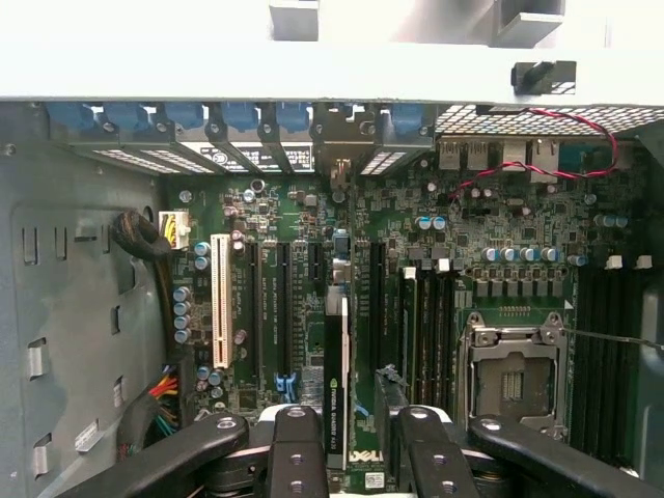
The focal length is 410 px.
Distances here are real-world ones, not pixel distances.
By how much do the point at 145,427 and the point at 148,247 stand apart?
96mm

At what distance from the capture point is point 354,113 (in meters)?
0.155

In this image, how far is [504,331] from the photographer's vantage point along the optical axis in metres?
0.276

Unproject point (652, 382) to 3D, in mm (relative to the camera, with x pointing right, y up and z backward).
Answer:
(219, -88, -276)

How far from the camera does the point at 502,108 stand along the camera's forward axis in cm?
13.7

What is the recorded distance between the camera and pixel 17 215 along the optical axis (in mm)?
143

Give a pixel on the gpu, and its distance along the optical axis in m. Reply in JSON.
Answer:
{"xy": [334, 375], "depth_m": 0.197}

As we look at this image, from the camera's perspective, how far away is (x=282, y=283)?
270mm

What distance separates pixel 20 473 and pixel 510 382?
0.894ft

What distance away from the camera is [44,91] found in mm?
117

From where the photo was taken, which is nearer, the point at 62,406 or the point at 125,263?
the point at 62,406

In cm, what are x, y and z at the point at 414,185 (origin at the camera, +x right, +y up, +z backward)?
(5.5, 4.5, -27.1)

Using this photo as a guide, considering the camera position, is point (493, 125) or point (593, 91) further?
point (493, 125)

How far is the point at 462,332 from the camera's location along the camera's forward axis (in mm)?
278

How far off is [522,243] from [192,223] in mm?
221

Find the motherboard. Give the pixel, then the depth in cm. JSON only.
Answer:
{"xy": [415, 208], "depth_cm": 27.2}

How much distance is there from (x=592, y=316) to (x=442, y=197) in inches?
5.31

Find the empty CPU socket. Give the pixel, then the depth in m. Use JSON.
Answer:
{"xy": [514, 385], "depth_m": 0.281}

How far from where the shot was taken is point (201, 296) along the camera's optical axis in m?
0.271

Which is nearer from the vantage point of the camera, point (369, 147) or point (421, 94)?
point (421, 94)
